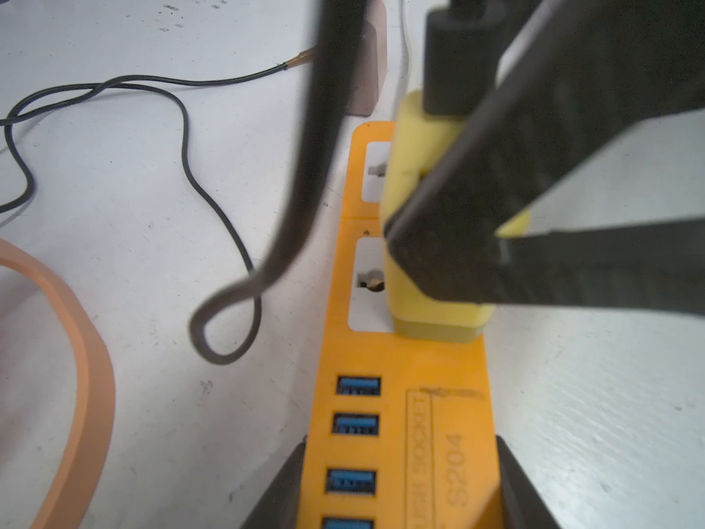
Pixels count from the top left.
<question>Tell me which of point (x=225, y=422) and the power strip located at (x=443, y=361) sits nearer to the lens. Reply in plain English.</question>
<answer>For point (x=225, y=422) versus the power strip located at (x=443, y=361), closer to the camera is the power strip located at (x=443, y=361).</answer>
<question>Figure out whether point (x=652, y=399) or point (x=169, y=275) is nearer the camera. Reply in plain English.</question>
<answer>Of point (x=169, y=275) and point (x=652, y=399), the one in front from the camera's view is point (x=652, y=399).</answer>
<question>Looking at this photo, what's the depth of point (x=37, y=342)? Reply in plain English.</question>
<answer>Seen from the camera, point (x=37, y=342) lies at a depth of 5.1 inches.</answer>
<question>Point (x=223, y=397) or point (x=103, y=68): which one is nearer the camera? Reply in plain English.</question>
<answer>In the depth comparison of point (x=223, y=397) and point (x=103, y=68), the closer one is point (x=223, y=397).</answer>
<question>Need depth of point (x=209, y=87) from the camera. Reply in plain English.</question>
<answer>Point (x=209, y=87) sits 8.6 inches from the camera.</answer>
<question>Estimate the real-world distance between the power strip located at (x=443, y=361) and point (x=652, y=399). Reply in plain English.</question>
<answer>The Euclidean distance from the power strip located at (x=443, y=361) to point (x=652, y=399) measures 3.5 inches.</answer>
